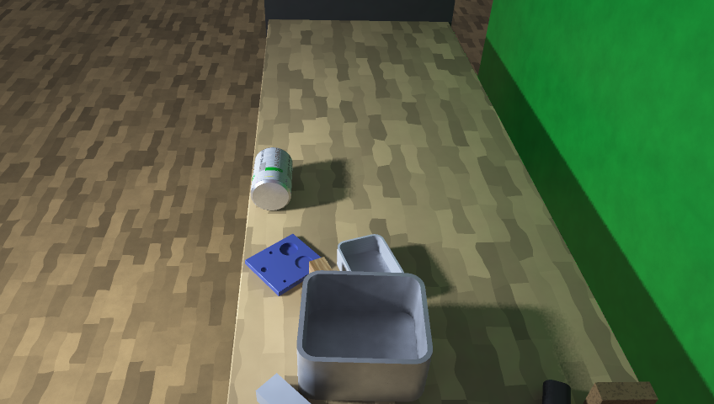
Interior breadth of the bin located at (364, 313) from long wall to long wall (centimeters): 14.2 centimeters
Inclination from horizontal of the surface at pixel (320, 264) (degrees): 0°
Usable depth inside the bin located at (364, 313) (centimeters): 8.1 centimeters
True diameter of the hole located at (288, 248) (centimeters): 3.1 centimeters
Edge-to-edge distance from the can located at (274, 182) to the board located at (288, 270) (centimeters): 7.2 centimeters
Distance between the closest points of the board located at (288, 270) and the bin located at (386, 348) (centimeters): 5.7 centimeters
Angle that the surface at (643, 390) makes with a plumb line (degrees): 90°
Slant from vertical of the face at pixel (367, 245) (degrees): 0°
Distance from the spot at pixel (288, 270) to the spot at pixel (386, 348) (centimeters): 21.4 centimeters
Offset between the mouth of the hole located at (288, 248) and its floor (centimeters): 0.8 centimeters
